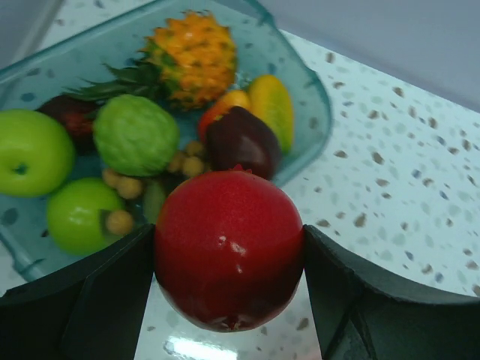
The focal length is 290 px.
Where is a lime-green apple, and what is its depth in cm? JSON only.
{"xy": [37, 150], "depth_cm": 24.3}
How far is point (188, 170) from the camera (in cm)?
30.1
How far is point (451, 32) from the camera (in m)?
0.391
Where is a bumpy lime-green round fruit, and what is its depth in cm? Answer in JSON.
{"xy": [136, 134], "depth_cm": 25.7}
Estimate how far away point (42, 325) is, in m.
0.062
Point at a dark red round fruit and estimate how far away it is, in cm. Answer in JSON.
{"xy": [229, 234], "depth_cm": 11.3}
